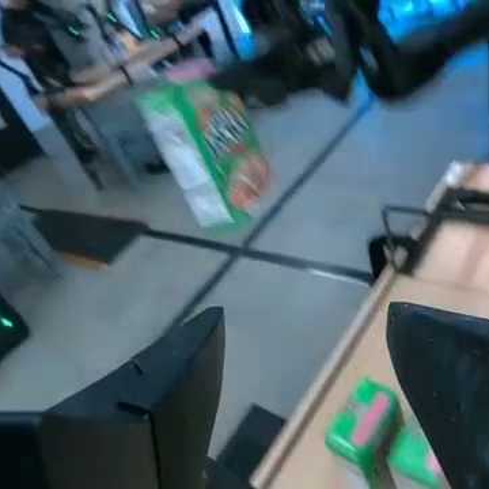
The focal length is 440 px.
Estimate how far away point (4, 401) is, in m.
2.135
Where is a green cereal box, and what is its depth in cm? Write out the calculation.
Position in the image: (360, 433)
Edge pixels: (328, 429), (392, 438)
Size in pixels = √((392 − 328)² + (438 − 429)²) = 65 px
Real size ≈ 5.9 cm
Distance from the camera = focal length × real size / size in pixels = 440 × 5.9 / 65 = 39.9 cm
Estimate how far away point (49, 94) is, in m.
3.039
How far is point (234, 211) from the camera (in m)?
0.361
